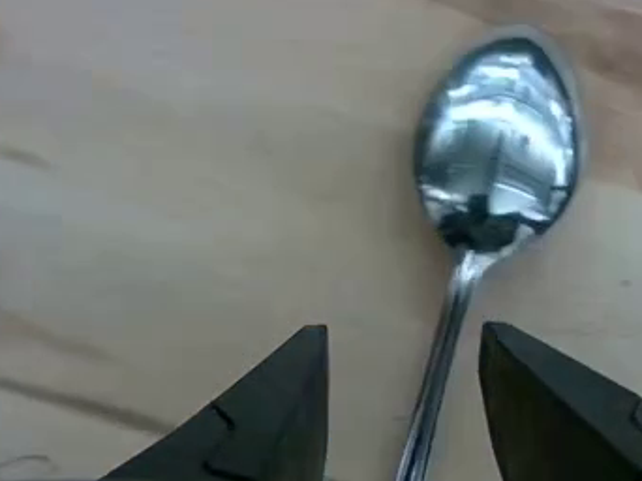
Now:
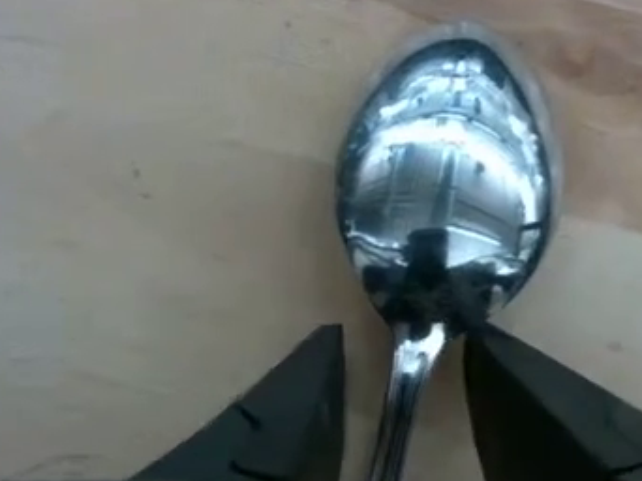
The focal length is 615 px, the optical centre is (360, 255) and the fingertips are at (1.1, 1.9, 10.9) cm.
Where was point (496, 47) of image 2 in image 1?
[544, 46]
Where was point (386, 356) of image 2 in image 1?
[448, 266]
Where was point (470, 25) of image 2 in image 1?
[524, 27]
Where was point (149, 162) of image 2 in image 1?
[273, 127]
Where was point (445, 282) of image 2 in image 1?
[493, 222]
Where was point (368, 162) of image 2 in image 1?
[439, 133]
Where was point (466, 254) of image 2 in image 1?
[509, 204]
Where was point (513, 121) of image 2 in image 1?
[553, 104]
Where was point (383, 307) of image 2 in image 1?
[448, 235]
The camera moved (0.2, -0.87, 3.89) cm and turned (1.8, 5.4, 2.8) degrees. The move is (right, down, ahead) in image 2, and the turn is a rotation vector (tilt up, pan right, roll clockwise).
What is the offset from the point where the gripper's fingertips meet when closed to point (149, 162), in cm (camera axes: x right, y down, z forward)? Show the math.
In image 1: (273, 127)
Lens distortion: small
Without the rotation = (273, 127) rotated by (-1.8, -5.4, -2.8) degrees = (208, 151)
Parallax in x = 208 − 149 = 59 px
Pixels from centre = 208 − 360 = -152 px
Depth = (focal length × move right − pixels from centre × move ahead) / parallax = (615 × 0.2 − (-152) × 3.89) / 59 = (123 − (-591.28)) / 59 = 714.28 / 59 = 12.1 cm
Right of the camera = (x − centre x) × depth / focal length = (149 − 360) × 12.1 / 615 = -4.2 cm
Down from the camera = (y − centre y) × depth / focal length = (162 − 255) × 12.1 / 615 = -1.8 cm
Offset = (right, down, depth) − fingertips = (-4.2, -1.8, 12.1) − (1.1, 1.9, 10.9) = (-5.3, -3.7, 1.2) cm
Between the fingers? no
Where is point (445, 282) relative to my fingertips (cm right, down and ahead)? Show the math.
In image 1: (493, 222)
Lens distortion: small
Without the rotation = (493, 222) rotated by (-1.8, -5.4, -2.8) degrees = (432, 237)
Parallax in y = 237 − 282 = -45 px
Pixels from centre = 237 − 255 = -18 px
Depth = (focal length × move down − pixels from centre × move ahead) / parallax = (615 × (-0.87) − (-18) × 3.89) / (-45) = (-535.05 − (-70.02)) / (-45) = -465.03 / (-45) = 10.3 cm
Right of the camera = (x − centre x) × depth / focal length = (445 − 360) × 10.3 / 615 = 1.4 cm
Down from the camera = (y − centre y) × depth / focal length = (282 − 255) × 10.3 / 615 = 0.5 cm
Offset = (right, down, depth) − fingertips = (1.4, 0.5, 10.3) − (1.1, 1.9, 10.9) = (0.3, -1.4, -0.6) cm
Between the fingers? maybe
